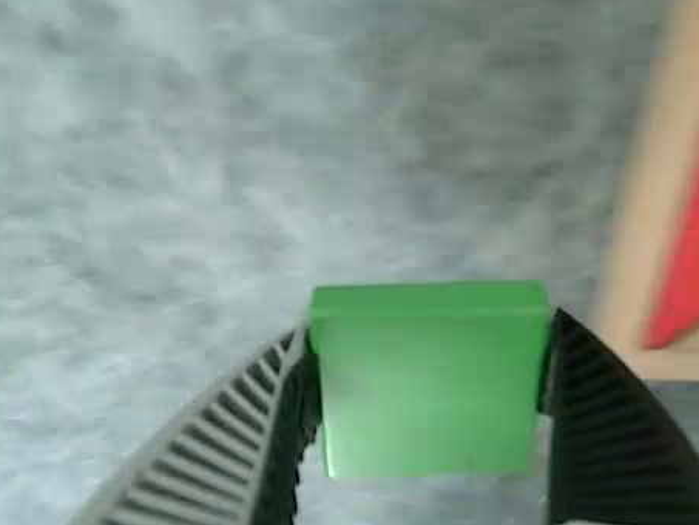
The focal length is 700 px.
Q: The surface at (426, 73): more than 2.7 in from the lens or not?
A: Yes
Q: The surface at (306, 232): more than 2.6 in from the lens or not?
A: Yes
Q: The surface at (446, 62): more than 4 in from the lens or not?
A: Yes
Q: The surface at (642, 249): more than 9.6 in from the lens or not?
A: No
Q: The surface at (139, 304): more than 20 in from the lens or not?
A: No
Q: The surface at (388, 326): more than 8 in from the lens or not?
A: No
